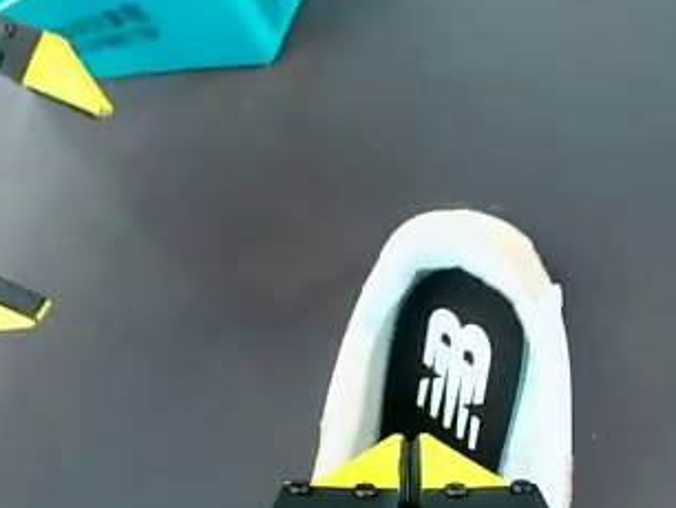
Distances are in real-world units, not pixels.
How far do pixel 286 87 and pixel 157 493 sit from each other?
299mm

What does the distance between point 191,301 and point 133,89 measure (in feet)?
0.72

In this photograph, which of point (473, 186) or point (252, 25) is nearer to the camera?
point (473, 186)

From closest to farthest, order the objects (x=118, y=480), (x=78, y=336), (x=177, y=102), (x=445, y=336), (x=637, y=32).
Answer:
1. (x=445, y=336)
2. (x=637, y=32)
3. (x=118, y=480)
4. (x=78, y=336)
5. (x=177, y=102)

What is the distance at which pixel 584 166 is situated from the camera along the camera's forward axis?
0.24 m

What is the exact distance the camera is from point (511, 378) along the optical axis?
0.18m

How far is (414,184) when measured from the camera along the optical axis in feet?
0.89

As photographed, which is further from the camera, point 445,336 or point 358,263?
point 358,263

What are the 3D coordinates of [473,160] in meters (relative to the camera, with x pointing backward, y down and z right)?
(-0.264, -0.056, 0.079)

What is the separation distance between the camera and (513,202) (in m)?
0.25

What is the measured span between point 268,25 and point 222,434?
0.923 ft

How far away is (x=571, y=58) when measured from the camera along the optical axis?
0.859 ft

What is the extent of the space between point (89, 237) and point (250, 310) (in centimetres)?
17.6

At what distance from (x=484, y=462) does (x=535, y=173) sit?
0.16 metres

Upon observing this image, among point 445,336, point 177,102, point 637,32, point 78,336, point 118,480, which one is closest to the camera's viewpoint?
point 445,336

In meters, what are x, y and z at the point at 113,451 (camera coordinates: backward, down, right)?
(-0.293, 0.141, -0.171)

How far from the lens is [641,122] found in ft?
0.78

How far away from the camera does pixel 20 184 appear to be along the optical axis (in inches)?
16.34

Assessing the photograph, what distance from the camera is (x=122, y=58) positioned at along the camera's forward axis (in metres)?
0.36

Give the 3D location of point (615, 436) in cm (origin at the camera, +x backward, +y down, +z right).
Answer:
(-19.8, 9.6, 14.2)

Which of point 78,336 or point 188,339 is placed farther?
point 78,336

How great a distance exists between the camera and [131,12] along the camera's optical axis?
0.29m

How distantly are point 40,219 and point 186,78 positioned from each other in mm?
196
